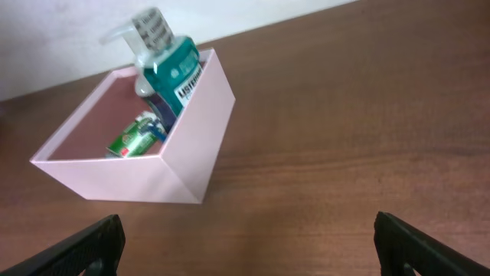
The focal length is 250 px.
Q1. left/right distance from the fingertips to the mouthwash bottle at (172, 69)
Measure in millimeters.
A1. 81mm to the left

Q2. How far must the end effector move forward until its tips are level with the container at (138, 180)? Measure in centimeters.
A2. 15.9cm

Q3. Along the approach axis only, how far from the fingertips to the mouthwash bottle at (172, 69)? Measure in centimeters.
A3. 21.4cm

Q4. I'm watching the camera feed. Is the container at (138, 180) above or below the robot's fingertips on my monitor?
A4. above

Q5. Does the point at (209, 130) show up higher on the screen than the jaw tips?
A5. yes

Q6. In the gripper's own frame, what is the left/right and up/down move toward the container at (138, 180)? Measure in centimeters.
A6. 11.8cm to the left, 8.8cm down

